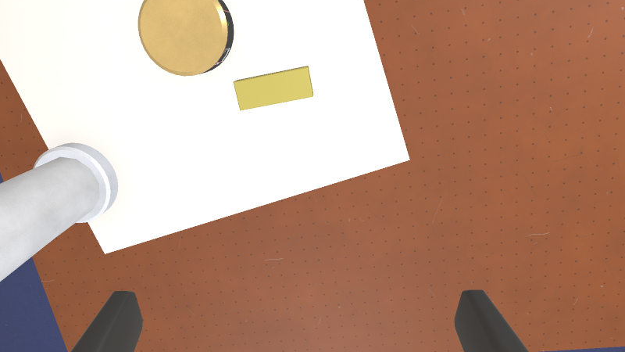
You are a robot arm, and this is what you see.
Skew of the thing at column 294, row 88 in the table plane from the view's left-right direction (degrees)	11 degrees
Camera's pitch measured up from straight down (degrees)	19 degrees
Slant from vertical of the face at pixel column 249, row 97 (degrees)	90 degrees
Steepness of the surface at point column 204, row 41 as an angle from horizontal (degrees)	0 degrees
